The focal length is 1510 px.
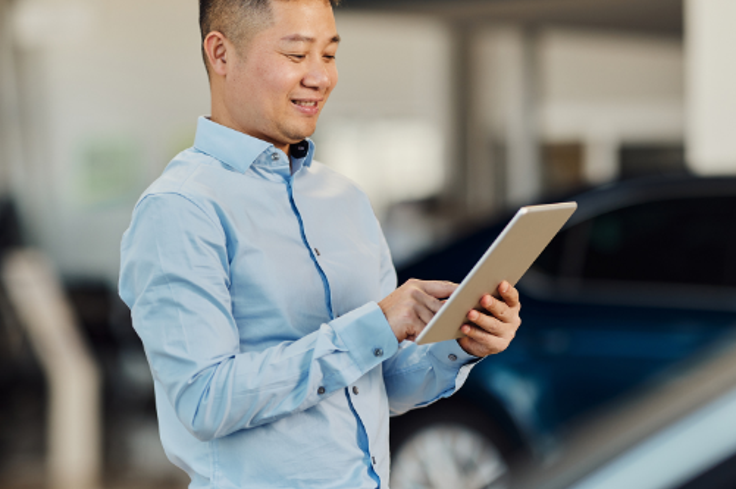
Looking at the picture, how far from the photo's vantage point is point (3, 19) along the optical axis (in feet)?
71.8

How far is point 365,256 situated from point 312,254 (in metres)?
0.12

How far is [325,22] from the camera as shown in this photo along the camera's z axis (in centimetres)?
220

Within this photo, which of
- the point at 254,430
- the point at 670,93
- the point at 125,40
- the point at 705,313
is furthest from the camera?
the point at 125,40

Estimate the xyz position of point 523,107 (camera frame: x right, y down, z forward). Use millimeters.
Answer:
(1666, -1463, 16354)

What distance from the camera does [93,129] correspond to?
69.0 feet

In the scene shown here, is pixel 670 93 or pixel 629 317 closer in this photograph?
pixel 629 317

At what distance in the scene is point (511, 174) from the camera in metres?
16.8

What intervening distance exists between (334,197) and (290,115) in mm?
167

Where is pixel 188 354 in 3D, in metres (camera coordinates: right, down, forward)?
(-0.24, 0.15, 2.04)

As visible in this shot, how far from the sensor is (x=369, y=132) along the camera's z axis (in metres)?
17.9

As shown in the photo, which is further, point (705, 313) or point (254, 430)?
point (705, 313)

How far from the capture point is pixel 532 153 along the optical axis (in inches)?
659

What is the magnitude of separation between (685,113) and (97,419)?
8850 mm

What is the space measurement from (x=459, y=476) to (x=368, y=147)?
1231 centimetres

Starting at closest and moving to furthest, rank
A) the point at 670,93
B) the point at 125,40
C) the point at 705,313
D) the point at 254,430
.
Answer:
the point at 254,430
the point at 705,313
the point at 670,93
the point at 125,40

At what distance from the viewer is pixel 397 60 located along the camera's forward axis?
17.6 metres

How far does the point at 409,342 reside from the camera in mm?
2131

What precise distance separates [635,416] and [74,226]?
20413mm

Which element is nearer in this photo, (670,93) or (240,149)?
(240,149)

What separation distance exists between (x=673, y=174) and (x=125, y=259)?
3873 millimetres

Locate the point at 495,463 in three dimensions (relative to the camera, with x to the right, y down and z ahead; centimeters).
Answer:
(48, 83, 574)

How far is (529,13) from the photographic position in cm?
1264
